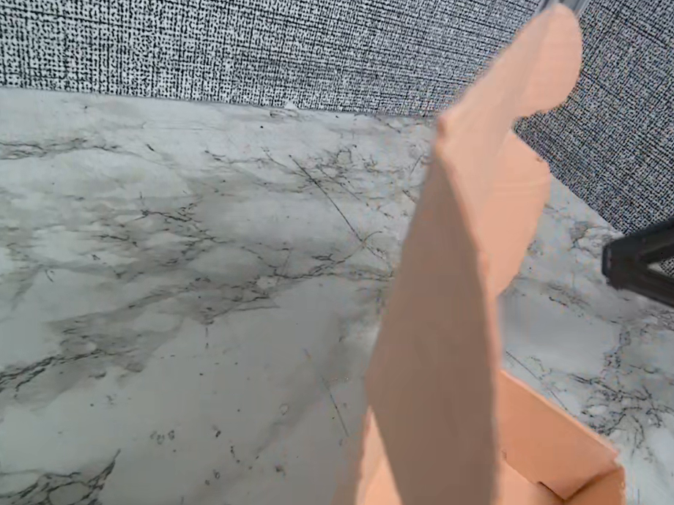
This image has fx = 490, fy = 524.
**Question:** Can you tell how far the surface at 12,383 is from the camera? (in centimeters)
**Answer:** 19.6

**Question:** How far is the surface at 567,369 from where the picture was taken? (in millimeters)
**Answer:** 344

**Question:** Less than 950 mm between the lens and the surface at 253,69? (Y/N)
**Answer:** Y

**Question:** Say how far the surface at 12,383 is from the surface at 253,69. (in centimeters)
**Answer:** 37.2

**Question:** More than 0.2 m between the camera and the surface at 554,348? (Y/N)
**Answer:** Y

